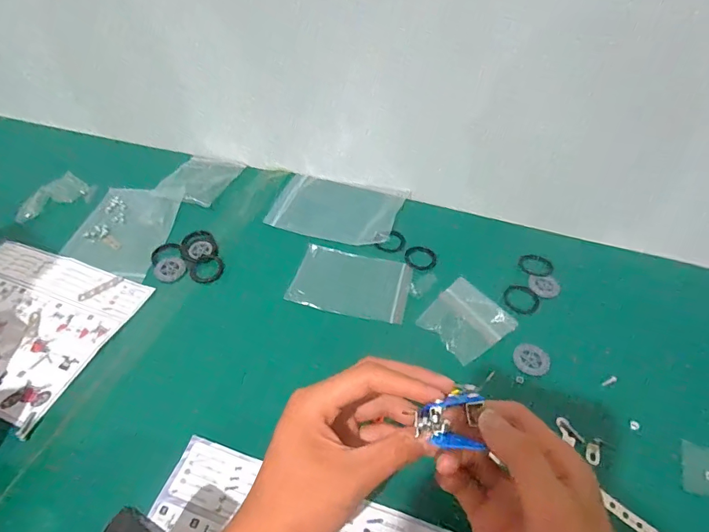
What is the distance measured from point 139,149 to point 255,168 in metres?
0.23

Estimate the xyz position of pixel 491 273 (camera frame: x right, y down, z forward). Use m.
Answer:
(0.156, 0.008, 0.484)

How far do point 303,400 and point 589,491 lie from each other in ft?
0.56

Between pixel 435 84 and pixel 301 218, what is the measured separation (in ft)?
0.79

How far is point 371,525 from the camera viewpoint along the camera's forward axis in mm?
319

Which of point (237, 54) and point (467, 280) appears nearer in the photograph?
point (467, 280)

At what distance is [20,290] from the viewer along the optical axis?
0.47 m

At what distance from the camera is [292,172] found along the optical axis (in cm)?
62.1

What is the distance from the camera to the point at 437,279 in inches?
18.74

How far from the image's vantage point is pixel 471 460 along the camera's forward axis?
0.28 metres

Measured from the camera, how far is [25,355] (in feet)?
1.36

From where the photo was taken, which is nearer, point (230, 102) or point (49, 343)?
point (49, 343)

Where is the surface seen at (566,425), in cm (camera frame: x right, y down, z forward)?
(18.5, 13.9, 37.0)

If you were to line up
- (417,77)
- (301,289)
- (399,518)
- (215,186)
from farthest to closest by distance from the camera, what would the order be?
1. (215,186)
2. (417,77)
3. (301,289)
4. (399,518)

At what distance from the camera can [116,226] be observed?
0.56 meters

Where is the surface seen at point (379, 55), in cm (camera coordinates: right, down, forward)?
(3.1, -26.2, 52.7)

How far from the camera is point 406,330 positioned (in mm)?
434

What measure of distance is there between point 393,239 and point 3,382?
1.380ft

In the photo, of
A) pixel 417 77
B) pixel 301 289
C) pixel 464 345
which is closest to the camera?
pixel 464 345

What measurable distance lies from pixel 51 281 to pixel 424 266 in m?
0.42

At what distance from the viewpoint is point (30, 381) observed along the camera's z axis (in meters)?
0.40

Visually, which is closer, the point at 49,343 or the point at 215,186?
the point at 49,343

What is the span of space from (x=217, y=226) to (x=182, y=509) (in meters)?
0.32
